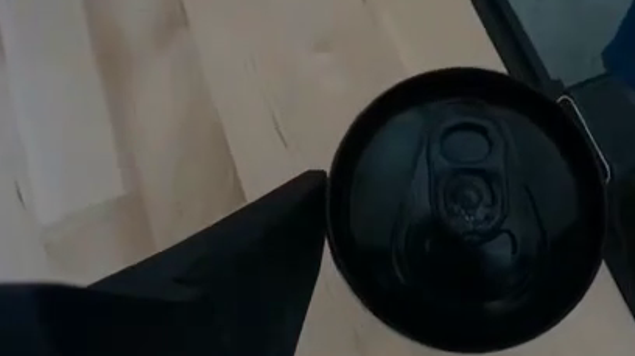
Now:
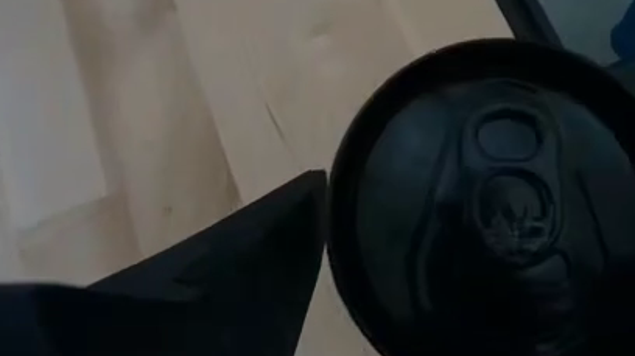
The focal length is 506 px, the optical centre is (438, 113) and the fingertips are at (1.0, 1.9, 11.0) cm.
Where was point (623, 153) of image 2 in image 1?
[561, 158]
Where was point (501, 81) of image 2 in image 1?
[463, 101]
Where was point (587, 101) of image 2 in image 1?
[532, 117]
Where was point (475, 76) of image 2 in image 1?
[443, 97]
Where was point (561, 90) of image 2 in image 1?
[511, 108]
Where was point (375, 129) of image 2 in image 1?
[365, 138]
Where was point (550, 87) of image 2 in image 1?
[502, 106]
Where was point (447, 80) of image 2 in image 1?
[420, 100]
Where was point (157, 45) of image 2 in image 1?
[172, 58]
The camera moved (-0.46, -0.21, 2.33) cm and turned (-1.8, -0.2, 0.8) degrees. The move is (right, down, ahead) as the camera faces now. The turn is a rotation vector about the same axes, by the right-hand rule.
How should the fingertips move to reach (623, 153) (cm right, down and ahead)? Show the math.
Same point in image 1: (561, 158)
Lens distortion: small
Corrected for the turn = (561, 158) rotated by (1.8, 0.2, -0.8) degrees = (563, 140)
Disparity in x = 563 − 623 = -60 px
Pixels from centre = 563 − 438 = 125 px
Depth = (focal length × move right − pixels from centre × move ahead) ÷ disparity = (506 × (-0.46) − 125 × 2.33) ÷ (-60) = (-232.76 − 291.25) ÷ (-60) = -524.01 ÷ (-60) = 8.7 cm
Right of the camera = (x − centre x) × depth ÷ focal length = (623 − 438) × 8.7 ÷ 506 = 3.2 cm
Down from the camera = (y − centre y) × depth ÷ focal length = (153 − 113) × 8.7 ÷ 506 = 0.7 cm
Offset = (right, down, depth) − fingertips = (3.2, 0.7, 8.7) − (1.0, 1.9, 11.0) = (2.2, -1.2, -2.3) cm
If I closed now, would that point be between the fingertips? no
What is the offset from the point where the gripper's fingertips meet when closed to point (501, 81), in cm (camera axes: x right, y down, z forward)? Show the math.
Same point in image 1: (463, 101)
Lens distortion: small
Corrected for the turn = (463, 101) rotated by (1.8, 0.2, -0.8) degrees = (465, 85)
Disparity in x = 465 − 501 = -36 px
Pixels from centre = 465 − 438 = 27 px
Depth = (focal length × move right − pixels from centre × move ahead) ÷ disparity = (506 × (-0.46) − 27 × 2.33) ÷ (-36) = (-232.76 − 62.91) ÷ (-36) = -295.67 ÷ (-36) = 8.2 cm
Right of the camera = (x − centre x) × depth ÷ focal length = (501 − 438) × 8.2 ÷ 506 = 1.0 cm
Down from the camera = (y − centre y) × depth ÷ focal length = (81 − 113) × 8.2 ÷ 506 = -0.5 cm
Offset = (right, down, depth) − fingertips = (1.0, -0.5, 8.2) − (1.0, 1.9, 11.0) = (0.0, -2.4, -2.8) cm
If I closed now, would that point be between the fingertips? no
